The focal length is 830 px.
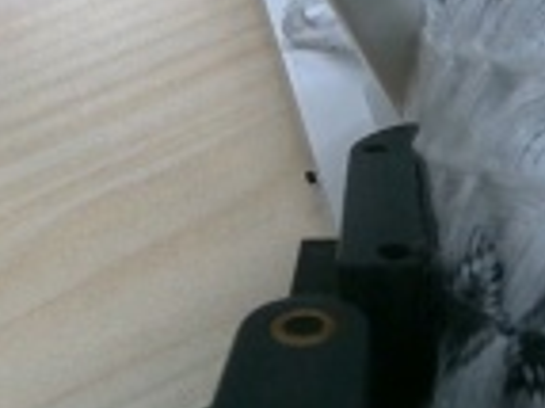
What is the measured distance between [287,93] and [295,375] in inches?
5.42

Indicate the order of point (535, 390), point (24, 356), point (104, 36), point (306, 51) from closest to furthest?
point (535, 390), point (24, 356), point (306, 51), point (104, 36)

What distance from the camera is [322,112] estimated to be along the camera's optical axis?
188mm

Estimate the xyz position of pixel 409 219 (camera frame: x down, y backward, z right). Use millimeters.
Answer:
(2, -83, 14)

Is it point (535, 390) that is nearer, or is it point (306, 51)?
point (535, 390)

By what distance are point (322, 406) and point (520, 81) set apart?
0.038 meters

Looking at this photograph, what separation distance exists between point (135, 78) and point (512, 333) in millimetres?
149

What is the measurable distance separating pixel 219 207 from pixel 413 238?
4.23 inches

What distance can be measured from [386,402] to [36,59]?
160 millimetres

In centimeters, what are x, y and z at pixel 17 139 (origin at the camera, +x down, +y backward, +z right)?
(-1.5, -20.1, -5.7)

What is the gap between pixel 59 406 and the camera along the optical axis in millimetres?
166

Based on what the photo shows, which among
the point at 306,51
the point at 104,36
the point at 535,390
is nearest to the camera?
the point at 535,390

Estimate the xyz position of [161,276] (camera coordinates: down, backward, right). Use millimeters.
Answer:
(15, -178, -22)

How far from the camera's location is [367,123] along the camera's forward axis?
0.183 m

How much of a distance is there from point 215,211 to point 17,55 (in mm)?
71

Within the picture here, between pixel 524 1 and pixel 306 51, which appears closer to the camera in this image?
pixel 524 1

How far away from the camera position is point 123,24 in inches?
8.54

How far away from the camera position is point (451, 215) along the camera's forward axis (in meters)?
0.082

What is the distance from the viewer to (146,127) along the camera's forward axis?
198 millimetres

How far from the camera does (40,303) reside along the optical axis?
0.178 m

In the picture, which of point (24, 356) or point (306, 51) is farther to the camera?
point (306, 51)

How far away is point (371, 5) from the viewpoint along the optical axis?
88mm

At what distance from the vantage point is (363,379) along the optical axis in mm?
66
